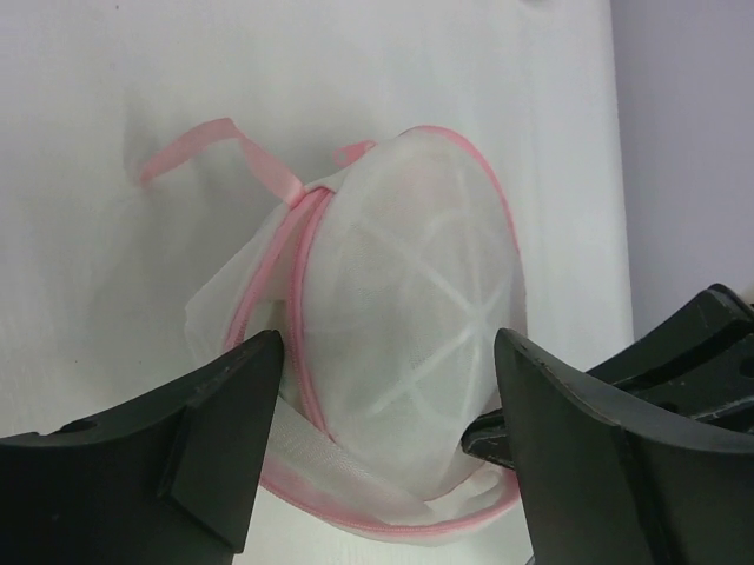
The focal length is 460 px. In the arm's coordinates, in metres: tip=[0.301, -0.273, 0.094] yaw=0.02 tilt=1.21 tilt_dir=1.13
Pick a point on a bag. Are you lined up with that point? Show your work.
Bag: at (383, 267)
Spot straight below the gripper: (371, 342)
Error right in the picture ≈ 0.002 m
Error up in the picture ≈ 0.025 m
Picture right, in the arm's axes = (cos(yaw), sin(yaw)) = (cos(0.02), sin(0.02)) = (1.000, 0.020)
Picture up, in the arm's axes = (-sin(yaw), cos(yaw)) = (-0.020, 1.000)
Move = error right × picture right + error up × picture up = 0.002 × (1.000, 0.020) + 0.025 × (-0.020, 1.000) = (0.002, 0.025) m
New position = tip + move = (0.301, -0.273) + (0.002, 0.025) = (0.303, -0.248) m
Length of the move = √(0.002² + 0.025²) = 0.025 m
Lined up (within 0.02 m)? 0.025 ≥ 0.02, so no
